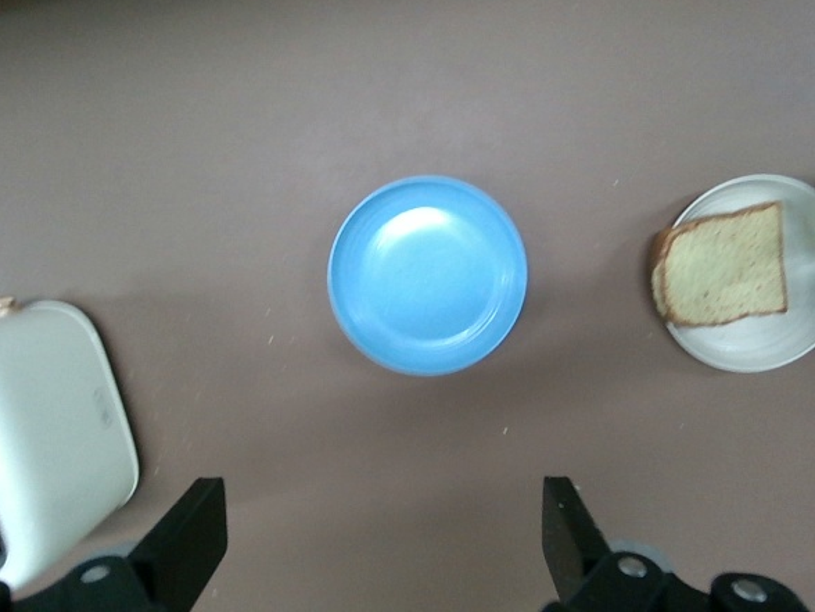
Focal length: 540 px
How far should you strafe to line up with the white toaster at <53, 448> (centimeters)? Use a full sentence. In the left-right direction, the white toaster at <53, 448> is displaced from the claw by 31.1 centimeters left.
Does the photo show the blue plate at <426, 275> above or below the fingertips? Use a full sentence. In the photo, the blue plate at <426, 275> is above the fingertips.
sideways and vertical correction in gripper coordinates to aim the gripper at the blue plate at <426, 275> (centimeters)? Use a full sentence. The alignment correction needed for the blue plate at <426, 275> in the tool frame is 1.6 centimeters right and 3.7 centimeters up.
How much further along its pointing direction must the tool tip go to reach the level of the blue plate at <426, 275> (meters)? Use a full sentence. Projected onto the approach axis, the distance from the fingertips to the blue plate at <426, 275> comes to 0.397 meters.
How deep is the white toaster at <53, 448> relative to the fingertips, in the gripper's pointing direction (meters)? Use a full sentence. Looking down the gripper's axis, the fingertips are behind the white toaster at <53, 448> by 0.292 meters.
